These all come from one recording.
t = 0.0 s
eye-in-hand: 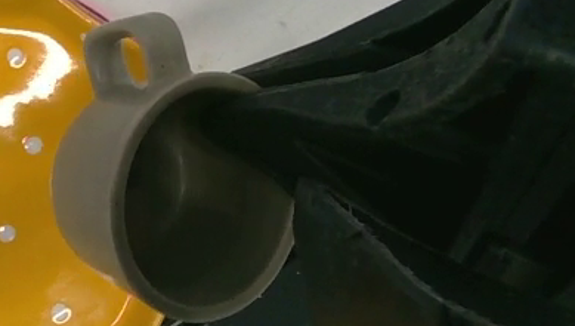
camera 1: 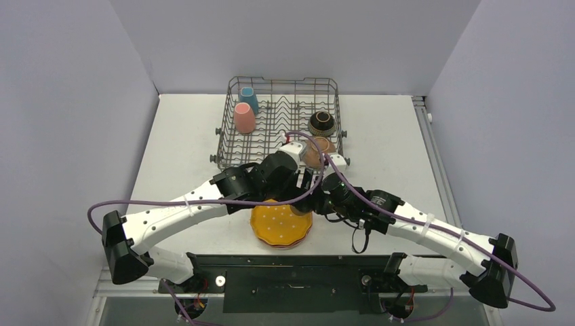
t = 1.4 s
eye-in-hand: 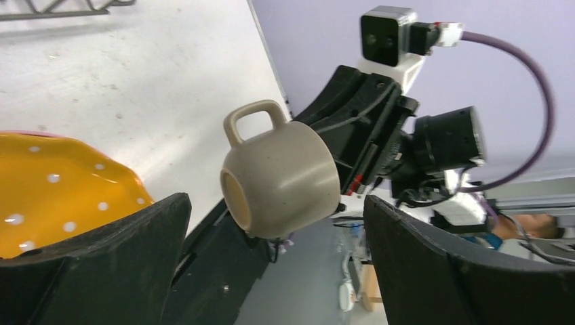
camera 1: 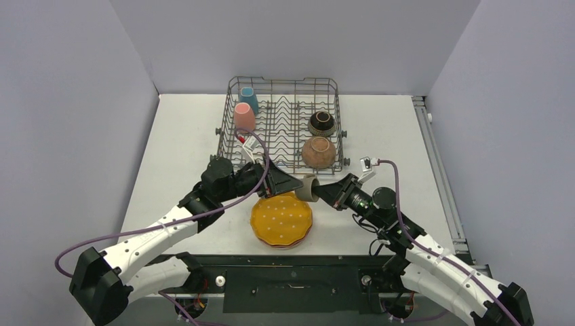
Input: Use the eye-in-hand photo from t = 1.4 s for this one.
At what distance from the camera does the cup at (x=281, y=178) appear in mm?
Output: 155 millimeters
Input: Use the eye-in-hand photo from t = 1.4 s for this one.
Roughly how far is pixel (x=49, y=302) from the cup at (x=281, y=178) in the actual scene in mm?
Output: 107 millimeters
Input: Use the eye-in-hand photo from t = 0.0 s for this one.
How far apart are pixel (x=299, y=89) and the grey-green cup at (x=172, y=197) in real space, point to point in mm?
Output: 64 millimeters
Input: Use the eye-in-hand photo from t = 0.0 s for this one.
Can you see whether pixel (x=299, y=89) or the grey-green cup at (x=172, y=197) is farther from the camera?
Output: the grey-green cup at (x=172, y=197)
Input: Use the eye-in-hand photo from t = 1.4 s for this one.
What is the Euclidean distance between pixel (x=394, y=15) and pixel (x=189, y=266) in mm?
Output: 375 millimeters
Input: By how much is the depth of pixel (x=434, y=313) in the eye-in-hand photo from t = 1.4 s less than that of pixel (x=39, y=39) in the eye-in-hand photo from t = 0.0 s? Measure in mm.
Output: 199 millimeters
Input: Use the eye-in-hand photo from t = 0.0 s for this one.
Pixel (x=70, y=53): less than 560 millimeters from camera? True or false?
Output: true
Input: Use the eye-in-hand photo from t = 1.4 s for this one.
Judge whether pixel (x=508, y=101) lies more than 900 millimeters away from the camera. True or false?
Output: false
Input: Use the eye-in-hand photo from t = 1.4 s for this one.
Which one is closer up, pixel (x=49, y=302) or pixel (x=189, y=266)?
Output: pixel (x=49, y=302)
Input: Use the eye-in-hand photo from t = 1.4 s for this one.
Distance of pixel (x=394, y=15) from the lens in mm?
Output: 232 millimeters
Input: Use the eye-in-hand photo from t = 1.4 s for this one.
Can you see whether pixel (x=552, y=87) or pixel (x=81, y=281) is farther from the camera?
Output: pixel (x=552, y=87)
